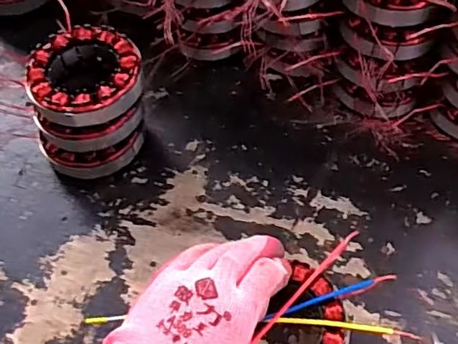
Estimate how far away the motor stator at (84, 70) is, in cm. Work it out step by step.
Edge pixels: (25, 78), (141, 77)
Actual size ≈ 9.4 cm
Size in the image = √((141 - 25)² + (78 - 77)²) = 116 px
Focal length ≈ 520 px
Distance = focal length · actual size / size in the image = 520 · 9.4 / 116 = 42.1 cm
